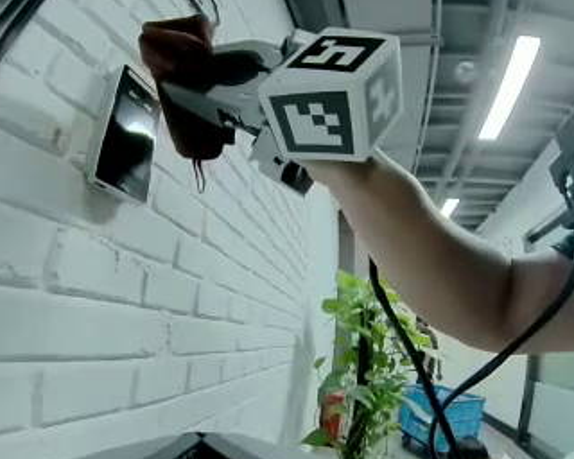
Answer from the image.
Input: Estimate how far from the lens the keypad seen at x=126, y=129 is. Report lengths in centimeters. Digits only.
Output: 26.1
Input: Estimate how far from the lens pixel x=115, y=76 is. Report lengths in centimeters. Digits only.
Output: 26.5
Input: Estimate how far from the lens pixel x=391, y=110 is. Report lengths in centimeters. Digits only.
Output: 20.6
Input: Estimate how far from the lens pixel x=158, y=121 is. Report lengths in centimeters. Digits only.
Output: 31.7
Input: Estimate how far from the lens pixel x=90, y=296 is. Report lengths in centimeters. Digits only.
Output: 21.5
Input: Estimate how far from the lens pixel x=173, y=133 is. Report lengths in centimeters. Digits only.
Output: 27.6
